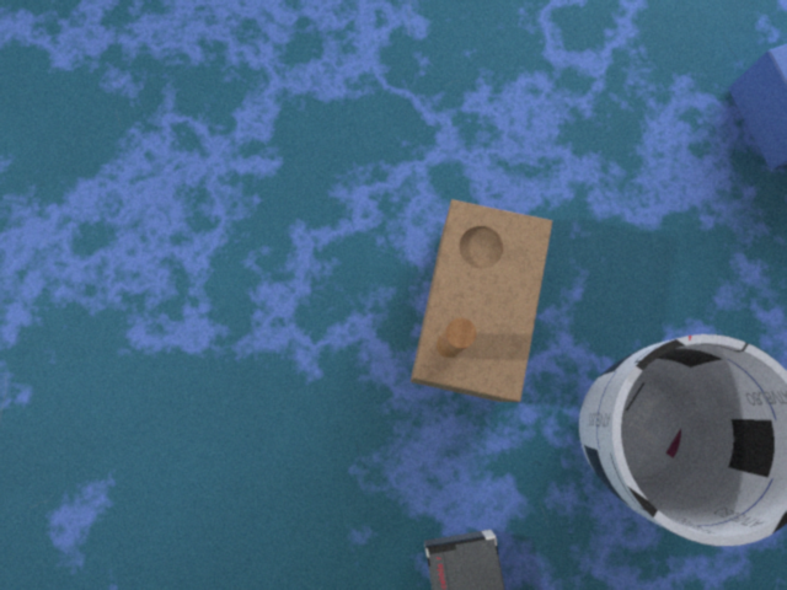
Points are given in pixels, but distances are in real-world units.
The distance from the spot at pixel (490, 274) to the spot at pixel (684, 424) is 0.126m.
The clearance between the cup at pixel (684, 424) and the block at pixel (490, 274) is 0.029m.
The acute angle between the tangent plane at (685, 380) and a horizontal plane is 75°.
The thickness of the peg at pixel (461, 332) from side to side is 0.010m.
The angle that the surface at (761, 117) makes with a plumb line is 0°.
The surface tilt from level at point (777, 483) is 89°.
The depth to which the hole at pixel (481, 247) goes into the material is 0.003m.
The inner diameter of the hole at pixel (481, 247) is 0.019m.
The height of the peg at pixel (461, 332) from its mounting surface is 0.045m.
